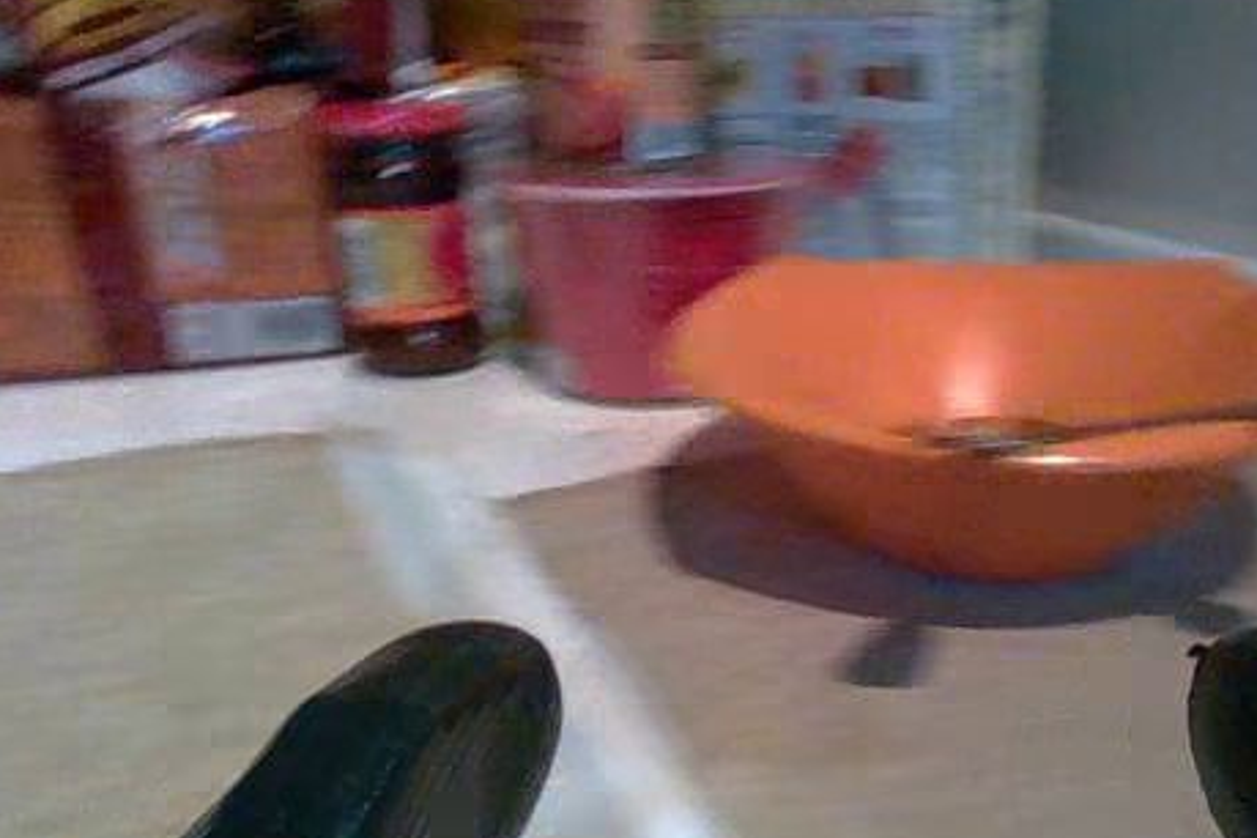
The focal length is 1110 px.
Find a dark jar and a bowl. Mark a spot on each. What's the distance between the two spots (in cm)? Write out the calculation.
Dark jar: at (392, 149), depth ≈ 45.1 cm
Bowl: at (954, 346), depth ≈ 38.7 cm
Gap in the image plane ≈ 23.9 cm
Depth gap = 45.1 - 38.7 = 6.4 cm
Straight-line distance = √(gap in the image plane² + depth gap²) = √(23.9² + 6.4²) = 24.7 cm
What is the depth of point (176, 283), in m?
0.481
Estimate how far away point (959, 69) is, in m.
0.477
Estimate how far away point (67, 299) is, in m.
0.471
